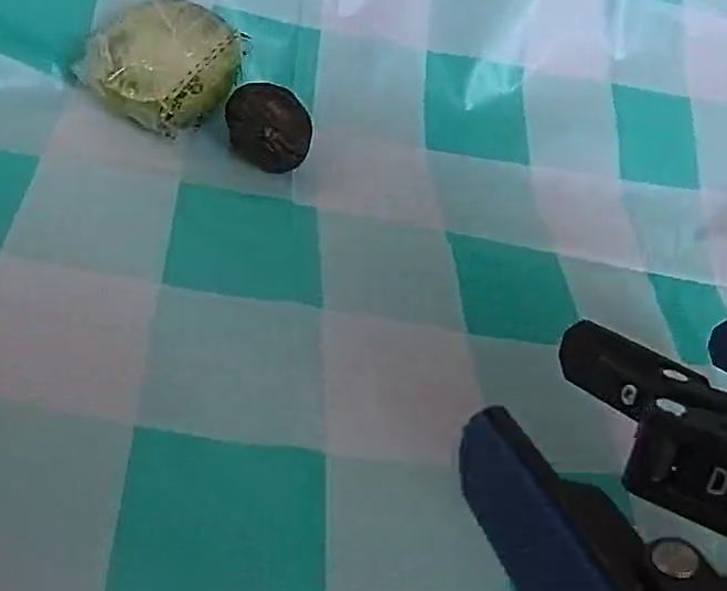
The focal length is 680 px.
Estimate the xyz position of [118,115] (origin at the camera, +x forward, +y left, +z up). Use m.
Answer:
(0.278, 0.106, 0.080)

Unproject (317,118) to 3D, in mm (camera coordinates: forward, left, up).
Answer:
(320, 21, 85)

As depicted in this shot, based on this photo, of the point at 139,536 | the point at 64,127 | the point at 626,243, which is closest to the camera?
the point at 139,536

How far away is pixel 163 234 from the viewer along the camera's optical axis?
0.785 ft

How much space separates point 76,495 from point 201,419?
44 millimetres

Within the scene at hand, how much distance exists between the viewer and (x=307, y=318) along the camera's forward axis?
0.234 meters

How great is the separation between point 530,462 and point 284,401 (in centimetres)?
11.7

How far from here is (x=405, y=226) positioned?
0.939 ft

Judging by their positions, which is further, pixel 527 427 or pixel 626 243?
pixel 626 243

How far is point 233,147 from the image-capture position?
11.26 inches

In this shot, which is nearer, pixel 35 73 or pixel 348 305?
pixel 348 305

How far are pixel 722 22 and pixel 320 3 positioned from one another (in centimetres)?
26.1

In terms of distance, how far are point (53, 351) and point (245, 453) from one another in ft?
0.216

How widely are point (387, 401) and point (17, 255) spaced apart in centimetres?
13.4

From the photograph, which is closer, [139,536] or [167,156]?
[139,536]

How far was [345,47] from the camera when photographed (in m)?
0.328

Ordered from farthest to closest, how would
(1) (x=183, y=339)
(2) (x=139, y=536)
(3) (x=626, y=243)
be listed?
(3) (x=626, y=243) > (1) (x=183, y=339) > (2) (x=139, y=536)

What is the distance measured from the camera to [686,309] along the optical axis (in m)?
0.317

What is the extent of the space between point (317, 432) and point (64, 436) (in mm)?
75

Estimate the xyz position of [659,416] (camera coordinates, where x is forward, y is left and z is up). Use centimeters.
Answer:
(14.0, -6.7, -2.7)

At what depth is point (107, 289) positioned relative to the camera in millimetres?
213

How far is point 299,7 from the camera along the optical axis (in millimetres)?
318

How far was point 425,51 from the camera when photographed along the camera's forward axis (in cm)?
33.8
